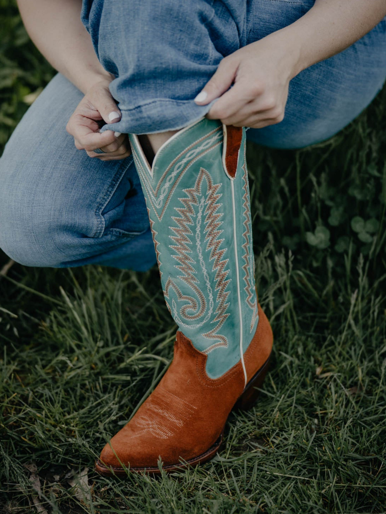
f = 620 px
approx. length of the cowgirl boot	16.1in
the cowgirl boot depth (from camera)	28.1in
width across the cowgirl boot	4.4in
